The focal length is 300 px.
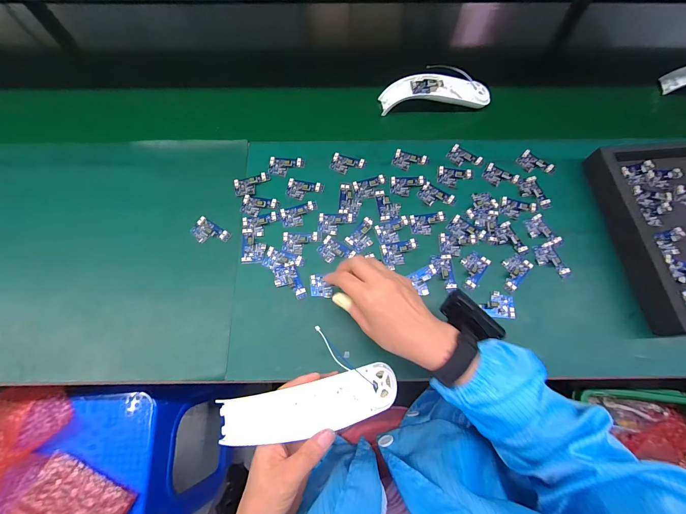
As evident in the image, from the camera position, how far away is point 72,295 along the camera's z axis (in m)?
0.43

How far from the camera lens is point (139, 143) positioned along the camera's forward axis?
51.4 cm

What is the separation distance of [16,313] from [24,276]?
2.16 inches

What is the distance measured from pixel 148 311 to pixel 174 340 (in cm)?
6.0

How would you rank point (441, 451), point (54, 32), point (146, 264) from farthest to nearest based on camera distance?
1. point (54, 32)
2. point (146, 264)
3. point (441, 451)

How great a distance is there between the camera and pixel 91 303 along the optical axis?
16.74 inches

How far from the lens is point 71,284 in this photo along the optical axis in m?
0.43

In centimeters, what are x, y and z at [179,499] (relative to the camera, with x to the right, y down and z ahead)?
(-34.9, 51.6, 63.1)

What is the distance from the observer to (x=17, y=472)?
0.58 meters

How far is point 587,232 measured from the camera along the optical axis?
470 millimetres

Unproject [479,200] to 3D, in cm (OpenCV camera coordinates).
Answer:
(22.2, -9.1, 47.8)

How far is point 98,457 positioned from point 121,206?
0.52m

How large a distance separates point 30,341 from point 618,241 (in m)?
0.86

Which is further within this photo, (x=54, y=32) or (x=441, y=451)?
(x=54, y=32)

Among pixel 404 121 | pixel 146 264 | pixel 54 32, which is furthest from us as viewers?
pixel 54 32

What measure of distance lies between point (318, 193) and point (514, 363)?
1.159 ft

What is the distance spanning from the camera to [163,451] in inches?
25.14

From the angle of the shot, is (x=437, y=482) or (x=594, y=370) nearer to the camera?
(x=437, y=482)

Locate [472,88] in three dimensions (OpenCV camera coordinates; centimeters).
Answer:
(23.9, -31.1, 54.3)

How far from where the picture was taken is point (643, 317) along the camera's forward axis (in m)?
0.42

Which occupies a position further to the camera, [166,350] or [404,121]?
[404,121]

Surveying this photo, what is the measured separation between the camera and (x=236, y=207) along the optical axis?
47.3cm

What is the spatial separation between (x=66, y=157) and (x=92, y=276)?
0.769 ft
